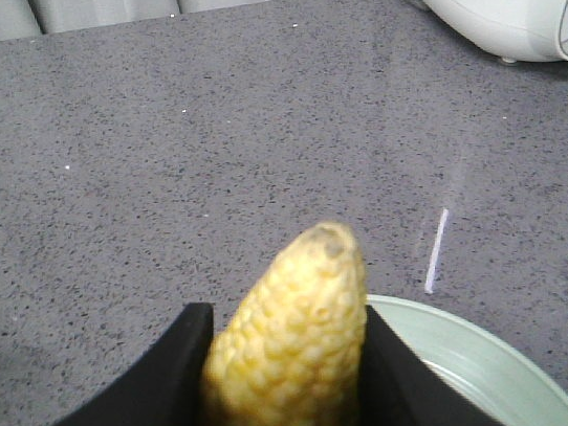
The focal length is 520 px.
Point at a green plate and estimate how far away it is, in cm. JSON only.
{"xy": [485, 371], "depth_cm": 23.2}
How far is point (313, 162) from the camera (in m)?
0.362
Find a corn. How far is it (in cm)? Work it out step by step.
Position in the image: (278, 384)
Edge pixels: (210, 348), (359, 356)
Apparent span = √((359 - 210)² + (356 - 348)²) = 149 px
True span ≈ 2.7 cm
Depth = focal length · true span / apparent span = 520 · 2.7 / 149 = 9.4 cm
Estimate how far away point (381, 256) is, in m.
0.304
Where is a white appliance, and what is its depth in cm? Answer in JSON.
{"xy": [525, 20], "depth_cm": 38.0}
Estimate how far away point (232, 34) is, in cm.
47.9
